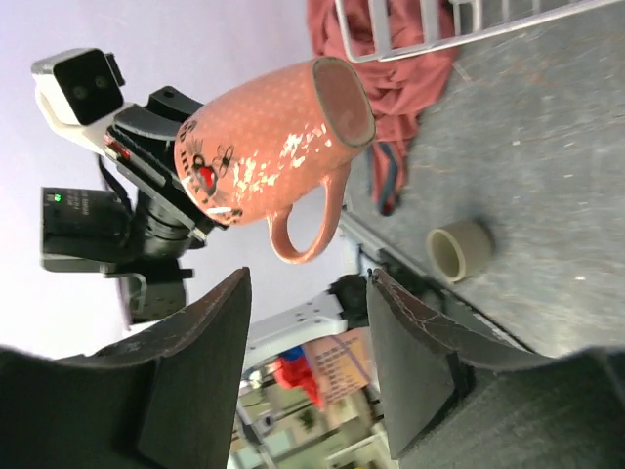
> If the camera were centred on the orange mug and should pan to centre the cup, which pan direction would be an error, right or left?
Left
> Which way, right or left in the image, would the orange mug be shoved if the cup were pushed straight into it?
Left
